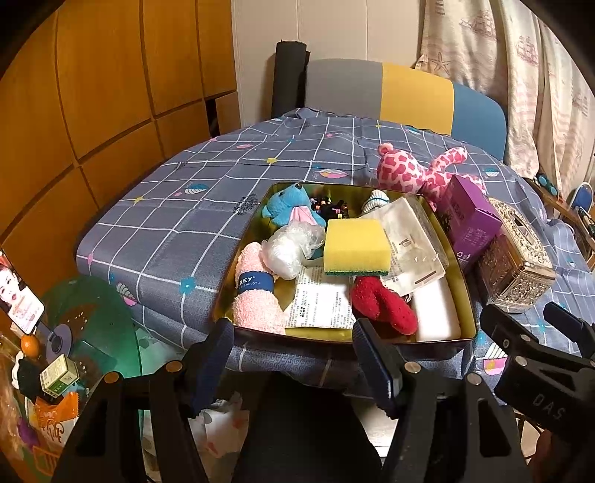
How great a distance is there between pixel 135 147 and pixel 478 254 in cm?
101.0

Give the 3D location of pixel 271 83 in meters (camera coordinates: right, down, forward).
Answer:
(-0.129, -1.099, 1.104)

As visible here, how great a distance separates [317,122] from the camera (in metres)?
0.838

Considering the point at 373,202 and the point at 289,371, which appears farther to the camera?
the point at 373,202

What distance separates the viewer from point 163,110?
68.9 centimetres

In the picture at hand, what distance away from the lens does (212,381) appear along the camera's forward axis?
0.077 meters

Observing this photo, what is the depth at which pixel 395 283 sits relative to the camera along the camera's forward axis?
0.260 metres

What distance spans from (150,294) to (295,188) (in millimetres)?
278

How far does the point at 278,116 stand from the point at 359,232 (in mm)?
1146

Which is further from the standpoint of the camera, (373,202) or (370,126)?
(370,126)

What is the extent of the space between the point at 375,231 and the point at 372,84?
101.4 centimetres

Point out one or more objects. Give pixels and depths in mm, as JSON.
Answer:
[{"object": "tin", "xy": [238, 256], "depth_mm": 280}]

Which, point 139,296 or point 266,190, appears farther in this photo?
point 266,190

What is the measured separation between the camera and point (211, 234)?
1.216ft

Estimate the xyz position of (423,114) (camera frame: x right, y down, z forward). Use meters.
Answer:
(0.630, -0.697, 0.800)

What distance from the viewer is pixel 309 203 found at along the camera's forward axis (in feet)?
1.145

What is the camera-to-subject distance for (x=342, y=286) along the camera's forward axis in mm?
257

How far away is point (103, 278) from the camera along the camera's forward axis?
13.56 inches
